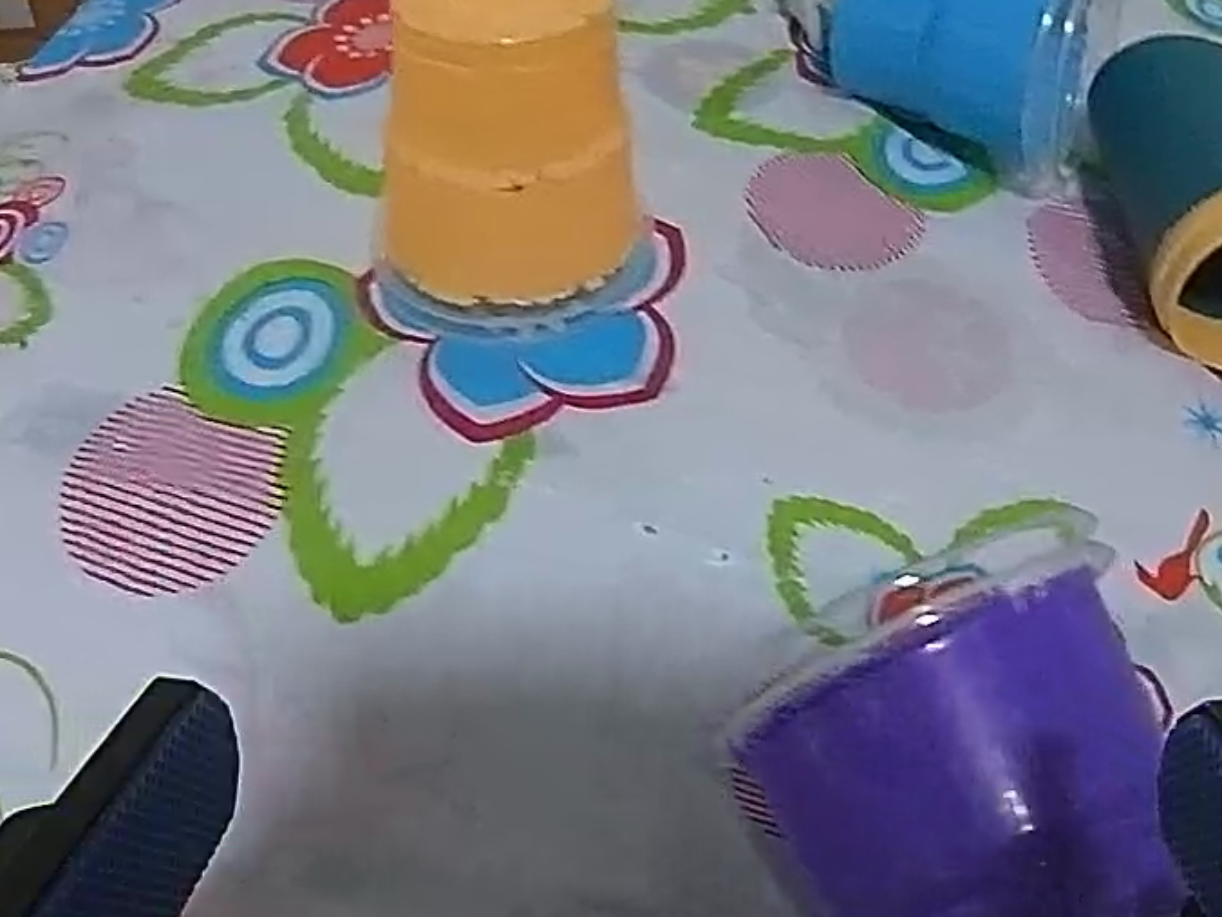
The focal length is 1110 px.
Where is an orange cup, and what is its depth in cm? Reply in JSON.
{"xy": [512, 190], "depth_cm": 25.2}
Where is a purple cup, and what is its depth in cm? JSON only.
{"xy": [953, 778], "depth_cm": 14.6}
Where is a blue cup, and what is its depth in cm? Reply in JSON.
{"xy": [973, 42], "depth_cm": 31.2}
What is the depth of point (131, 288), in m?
0.281
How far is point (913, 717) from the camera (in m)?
0.150
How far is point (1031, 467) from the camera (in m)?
0.263
